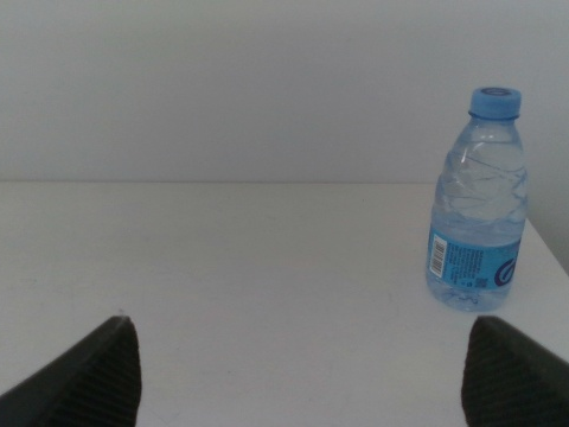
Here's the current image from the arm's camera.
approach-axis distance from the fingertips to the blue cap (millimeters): 254
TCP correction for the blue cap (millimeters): right 137, then up 17
